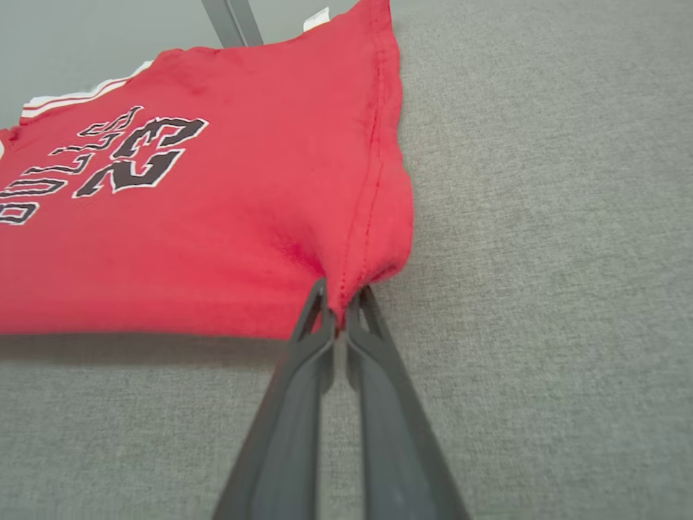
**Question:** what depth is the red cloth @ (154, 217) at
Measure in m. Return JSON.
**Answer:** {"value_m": 0.183}

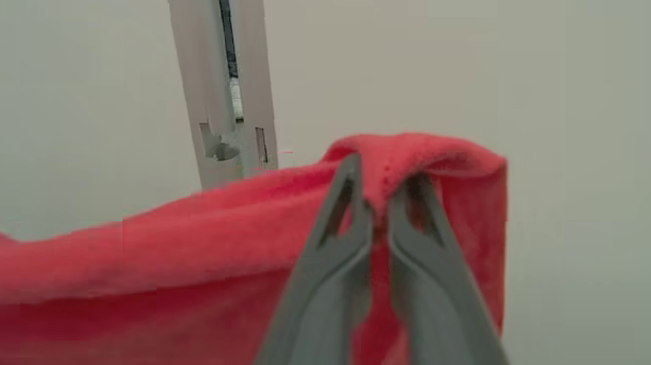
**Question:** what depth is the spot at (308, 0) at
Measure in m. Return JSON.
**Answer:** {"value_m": 0.398}

